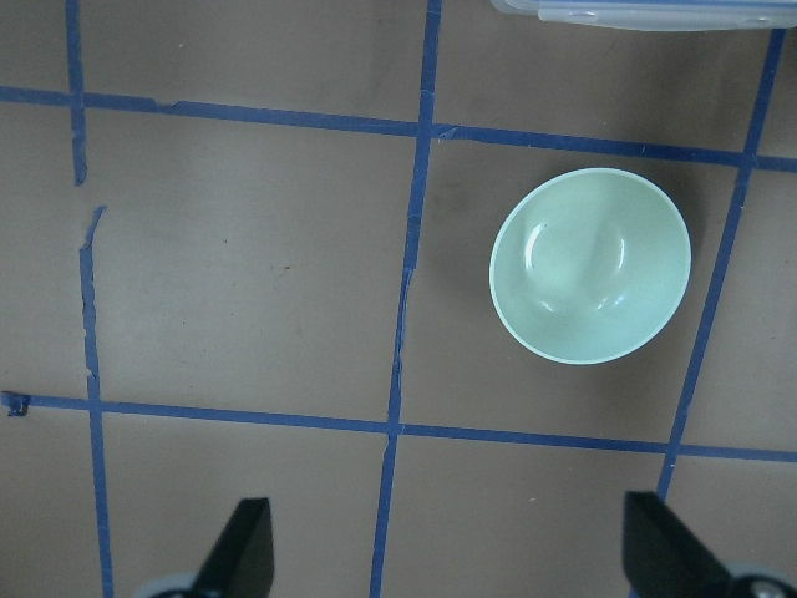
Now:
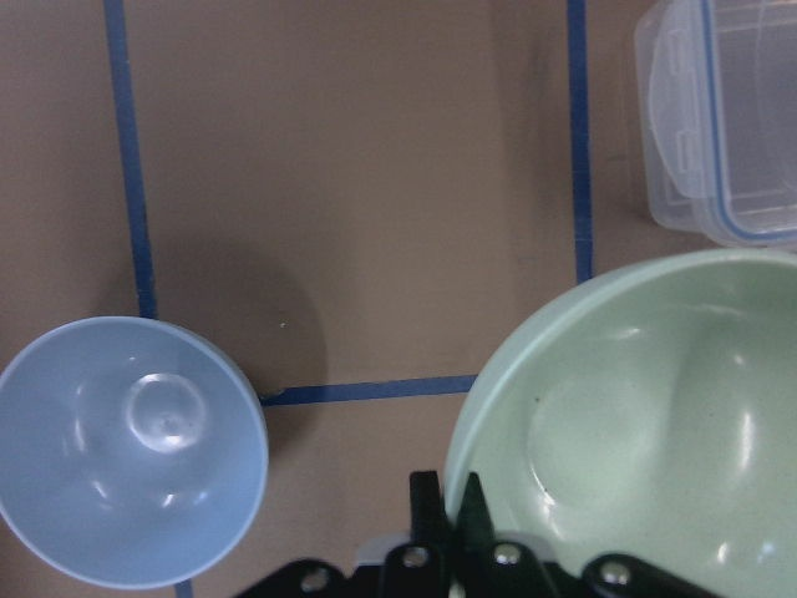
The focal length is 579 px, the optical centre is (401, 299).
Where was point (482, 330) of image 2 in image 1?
[342, 78]
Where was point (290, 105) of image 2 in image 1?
out of view
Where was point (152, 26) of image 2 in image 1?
out of view
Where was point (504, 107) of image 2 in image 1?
out of view
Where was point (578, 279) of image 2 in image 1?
[425, 47]
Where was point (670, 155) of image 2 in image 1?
out of view
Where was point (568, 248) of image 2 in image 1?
[420, 18]
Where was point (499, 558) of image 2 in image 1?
on the gripper
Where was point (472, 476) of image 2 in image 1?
on the gripper
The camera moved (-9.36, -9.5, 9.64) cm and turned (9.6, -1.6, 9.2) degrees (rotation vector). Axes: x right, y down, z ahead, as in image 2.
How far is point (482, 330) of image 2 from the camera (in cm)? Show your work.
In image 1: (342, 78)
Lens distortion: small
With the camera's turn undone = (342, 78) rotated by (-9.6, 1.6, -9.2) degrees = (335, 194)
Parallax in x = 335 - 482 = -147 px
Pixels from centre = 335 - 401 = -66 px
Depth = (focal length * move right - pixels from centre * move ahead) / parallax = (579 * (-9.36) - (-66) * 9.64) / (-147) = (-5419.44 - (-636.24)) / (-147) = -4783.2 / (-147) = 32.5 cm
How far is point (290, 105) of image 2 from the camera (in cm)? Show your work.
In image 1: out of view, so can't triangulate
Depth: about 31.4 cm
